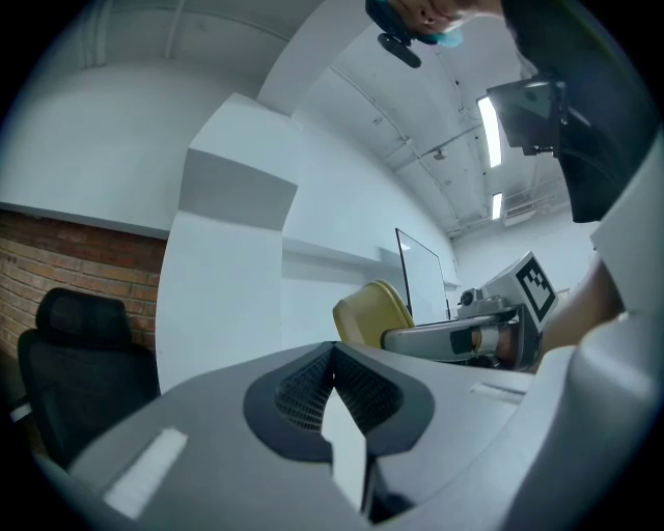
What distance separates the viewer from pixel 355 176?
1.274m

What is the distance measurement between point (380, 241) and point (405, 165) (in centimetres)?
168.9

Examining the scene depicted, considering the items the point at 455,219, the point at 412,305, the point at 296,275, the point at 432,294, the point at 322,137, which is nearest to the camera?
the point at 296,275

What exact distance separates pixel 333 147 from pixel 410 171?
164.1cm

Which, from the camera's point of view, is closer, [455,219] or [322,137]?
[322,137]

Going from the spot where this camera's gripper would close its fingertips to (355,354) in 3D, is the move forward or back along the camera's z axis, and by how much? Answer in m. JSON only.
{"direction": "back", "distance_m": 0.021}

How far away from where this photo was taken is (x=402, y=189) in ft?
7.018

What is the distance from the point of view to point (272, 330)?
51.4cm

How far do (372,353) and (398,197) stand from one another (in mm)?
2228

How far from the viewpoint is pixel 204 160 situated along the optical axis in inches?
14.05

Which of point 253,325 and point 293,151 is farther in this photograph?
point 293,151

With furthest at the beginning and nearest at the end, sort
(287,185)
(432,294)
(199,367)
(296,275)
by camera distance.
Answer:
(432,294)
(296,275)
(287,185)
(199,367)

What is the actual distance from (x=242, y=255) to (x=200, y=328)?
276 millimetres

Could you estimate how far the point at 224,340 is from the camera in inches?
16.10

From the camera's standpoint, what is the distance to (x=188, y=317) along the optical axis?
14.14 inches

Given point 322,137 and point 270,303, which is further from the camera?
point 322,137

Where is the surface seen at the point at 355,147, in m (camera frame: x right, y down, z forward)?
(0.274, -1.310, 1.503)

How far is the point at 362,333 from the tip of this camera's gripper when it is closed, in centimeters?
5.2

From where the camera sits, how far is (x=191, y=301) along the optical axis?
1.236ft

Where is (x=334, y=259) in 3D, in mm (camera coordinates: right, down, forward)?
(24, -30, 999)

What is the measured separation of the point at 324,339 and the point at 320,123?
71.24 inches

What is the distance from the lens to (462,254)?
402.7 cm

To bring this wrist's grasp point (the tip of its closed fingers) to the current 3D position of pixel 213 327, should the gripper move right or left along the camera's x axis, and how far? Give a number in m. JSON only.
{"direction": "left", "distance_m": 0.373}

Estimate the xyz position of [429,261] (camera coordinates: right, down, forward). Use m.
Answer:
(1.013, -0.027, 1.461)

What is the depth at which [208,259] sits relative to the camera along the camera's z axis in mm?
436

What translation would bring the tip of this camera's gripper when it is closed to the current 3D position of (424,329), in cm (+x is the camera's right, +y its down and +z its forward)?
(7.1, 0.1, 0.5)

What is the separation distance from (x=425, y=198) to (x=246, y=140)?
3.323m
